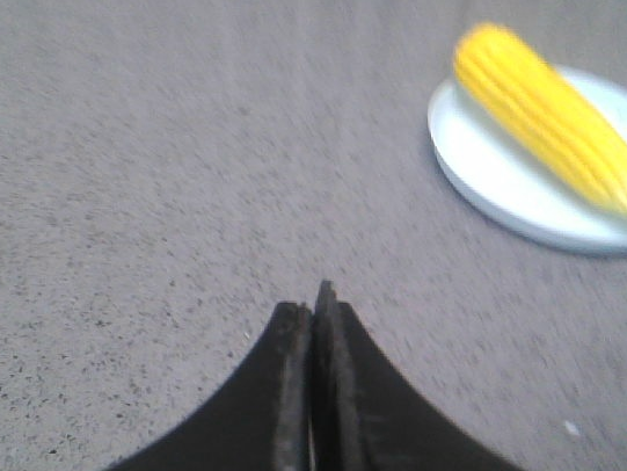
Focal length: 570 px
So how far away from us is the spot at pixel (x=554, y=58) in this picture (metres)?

That's 0.506m.

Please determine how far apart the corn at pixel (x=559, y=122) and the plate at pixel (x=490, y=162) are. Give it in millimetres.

Somewhere around 51mm.

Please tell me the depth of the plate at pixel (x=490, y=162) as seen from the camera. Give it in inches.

I'd say 15.4in.

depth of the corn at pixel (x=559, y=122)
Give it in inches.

About 14.1in from the camera.

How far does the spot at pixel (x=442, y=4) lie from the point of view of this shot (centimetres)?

56.3cm.

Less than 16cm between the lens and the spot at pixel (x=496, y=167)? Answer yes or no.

No.

